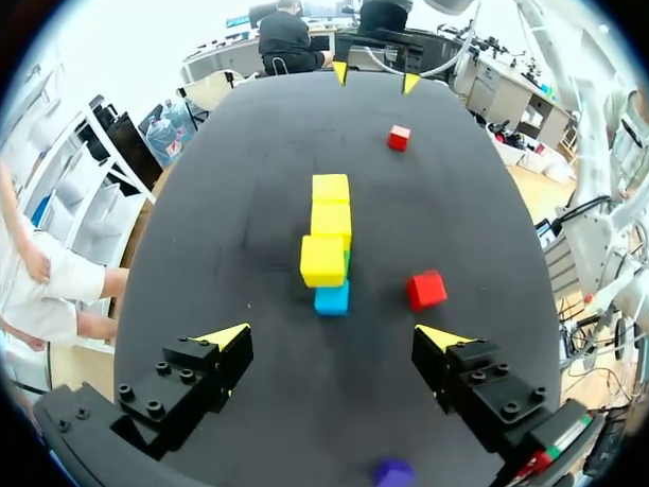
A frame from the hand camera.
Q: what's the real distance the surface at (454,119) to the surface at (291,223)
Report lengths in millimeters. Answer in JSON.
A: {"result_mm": 450}
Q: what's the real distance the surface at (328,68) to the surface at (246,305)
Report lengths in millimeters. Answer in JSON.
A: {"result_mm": 2041}
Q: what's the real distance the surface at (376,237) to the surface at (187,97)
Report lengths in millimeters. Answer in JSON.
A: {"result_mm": 1705}
